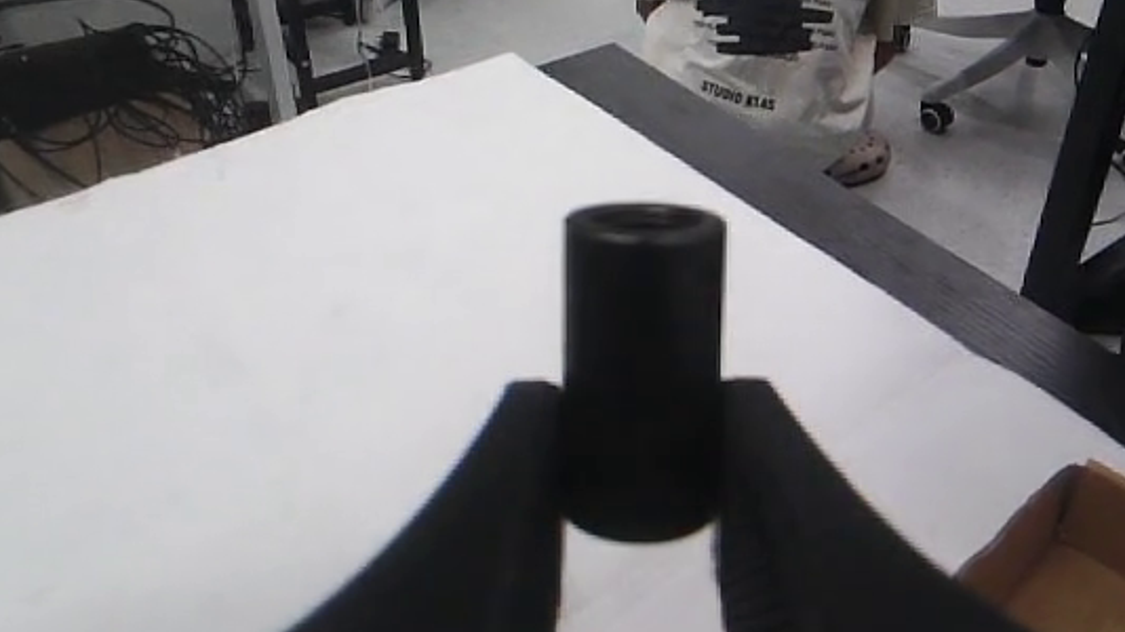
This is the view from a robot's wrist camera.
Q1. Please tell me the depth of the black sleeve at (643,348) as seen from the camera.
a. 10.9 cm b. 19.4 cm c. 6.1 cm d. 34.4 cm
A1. a.

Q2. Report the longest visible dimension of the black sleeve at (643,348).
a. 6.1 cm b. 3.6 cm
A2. b.

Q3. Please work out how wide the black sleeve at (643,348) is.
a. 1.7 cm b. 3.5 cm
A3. a.

